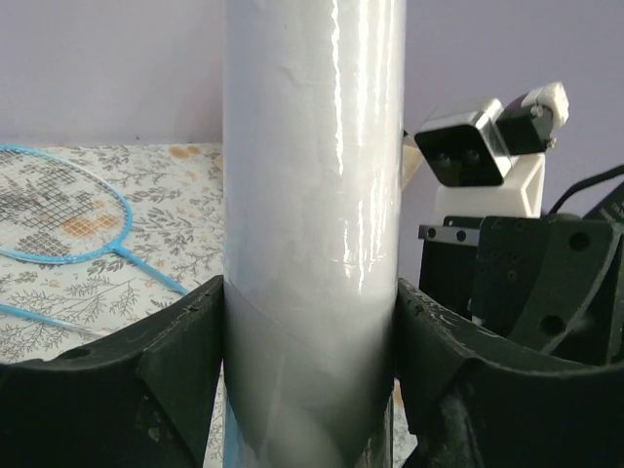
- Can you tell how far the surface at x=88, y=23 is from the camera?
- 524 millimeters.
- what depth is the surface at x=323, y=419 at
- 106 millimeters.
- depth from camera for the surface at x=322, y=351
- 104 millimeters.
- Out of the surface at x=434, y=452 and the surface at x=513, y=241, which one is the farther away?
- The surface at x=513, y=241.
- Going by depth from the camera, is the surface at x=123, y=19 the nearer one relative to the surface at x=509, y=310?
- Nope.
- Please give distance of the surface at x=88, y=23 from the surface at x=434, y=452.
- 654 millimeters.
